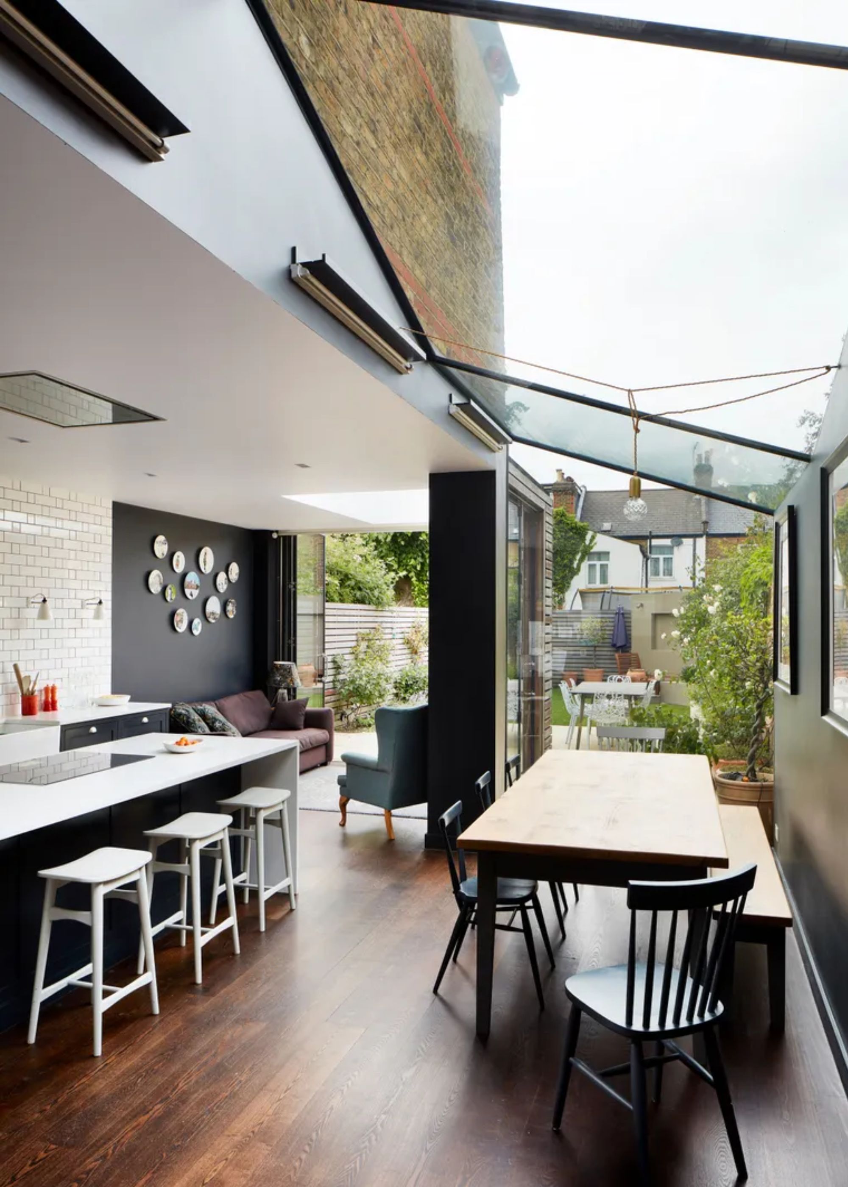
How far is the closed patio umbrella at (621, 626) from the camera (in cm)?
620.7
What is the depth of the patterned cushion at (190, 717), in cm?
714.5
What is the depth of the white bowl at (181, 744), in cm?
433.2
